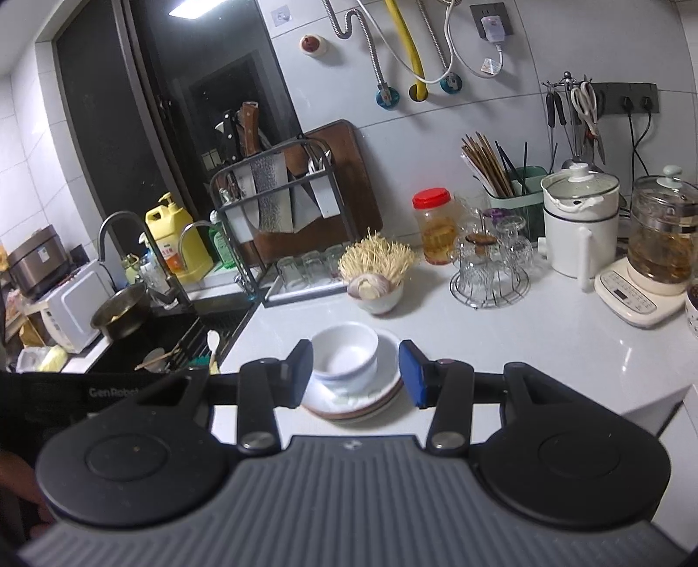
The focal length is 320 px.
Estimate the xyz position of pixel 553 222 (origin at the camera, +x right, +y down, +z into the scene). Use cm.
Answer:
(39.1, -9.0, 54.1)

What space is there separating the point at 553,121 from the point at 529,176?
161 mm

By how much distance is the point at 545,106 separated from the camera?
0.622 meters

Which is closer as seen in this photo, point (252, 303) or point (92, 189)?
point (252, 303)

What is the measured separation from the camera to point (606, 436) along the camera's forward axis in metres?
0.046

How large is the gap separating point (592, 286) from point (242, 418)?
0.665m

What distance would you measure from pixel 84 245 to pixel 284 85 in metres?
1.219

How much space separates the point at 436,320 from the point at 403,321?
6.8cm

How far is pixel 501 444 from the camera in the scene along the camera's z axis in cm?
5.2

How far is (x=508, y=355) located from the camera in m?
0.460

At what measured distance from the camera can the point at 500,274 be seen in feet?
1.859

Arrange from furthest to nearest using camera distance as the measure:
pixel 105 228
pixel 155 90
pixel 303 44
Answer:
pixel 155 90 → pixel 105 228 → pixel 303 44

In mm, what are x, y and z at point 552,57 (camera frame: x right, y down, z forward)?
(487, -515, 553)

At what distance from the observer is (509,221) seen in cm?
57.2

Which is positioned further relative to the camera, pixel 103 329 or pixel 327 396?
pixel 103 329

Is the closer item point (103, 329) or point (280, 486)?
point (280, 486)

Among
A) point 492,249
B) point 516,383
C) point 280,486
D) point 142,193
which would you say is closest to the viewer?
point 280,486

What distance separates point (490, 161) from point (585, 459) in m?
0.719

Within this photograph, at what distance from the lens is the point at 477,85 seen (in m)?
0.638

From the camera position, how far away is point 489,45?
1.889 feet

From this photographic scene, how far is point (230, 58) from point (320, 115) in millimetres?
399

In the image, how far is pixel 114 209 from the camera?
3.742 feet

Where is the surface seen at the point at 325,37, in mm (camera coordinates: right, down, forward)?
(-67, -554, 631)
